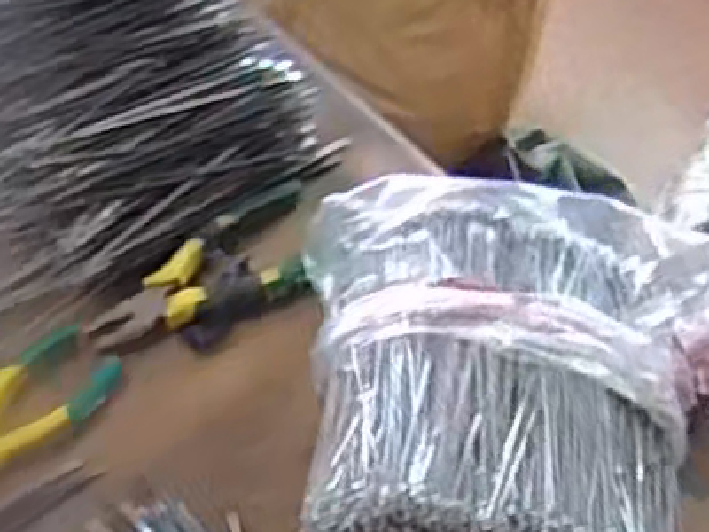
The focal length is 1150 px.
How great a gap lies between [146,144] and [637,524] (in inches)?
13.68

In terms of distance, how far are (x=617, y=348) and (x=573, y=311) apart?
0.092 ft

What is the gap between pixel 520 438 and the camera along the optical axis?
1.672ft

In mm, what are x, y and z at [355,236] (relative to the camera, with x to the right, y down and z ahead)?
(0, -15, 602)

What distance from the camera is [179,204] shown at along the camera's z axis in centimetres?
67.2

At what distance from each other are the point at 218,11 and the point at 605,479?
1.271 ft

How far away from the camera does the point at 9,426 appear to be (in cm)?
58.7

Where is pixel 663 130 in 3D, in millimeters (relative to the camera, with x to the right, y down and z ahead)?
(427, -187, 1618)

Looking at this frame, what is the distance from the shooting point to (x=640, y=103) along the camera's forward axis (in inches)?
66.28

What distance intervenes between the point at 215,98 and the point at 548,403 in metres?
0.296

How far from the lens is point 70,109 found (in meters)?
0.650

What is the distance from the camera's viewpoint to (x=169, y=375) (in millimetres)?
642

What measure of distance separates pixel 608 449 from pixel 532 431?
0.041 metres

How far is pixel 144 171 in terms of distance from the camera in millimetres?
667

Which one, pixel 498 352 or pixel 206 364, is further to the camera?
pixel 206 364

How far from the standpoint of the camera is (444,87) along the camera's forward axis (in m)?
1.247

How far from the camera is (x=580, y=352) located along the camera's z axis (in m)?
0.533

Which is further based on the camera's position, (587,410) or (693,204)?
(693,204)

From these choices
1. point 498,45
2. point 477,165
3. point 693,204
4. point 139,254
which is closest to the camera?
point 139,254

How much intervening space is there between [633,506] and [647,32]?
4.653 feet

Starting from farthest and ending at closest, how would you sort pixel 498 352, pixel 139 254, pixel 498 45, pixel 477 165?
pixel 477 165
pixel 498 45
pixel 139 254
pixel 498 352

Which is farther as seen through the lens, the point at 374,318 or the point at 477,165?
the point at 477,165

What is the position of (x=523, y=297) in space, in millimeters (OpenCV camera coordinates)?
(81, 15, 558)
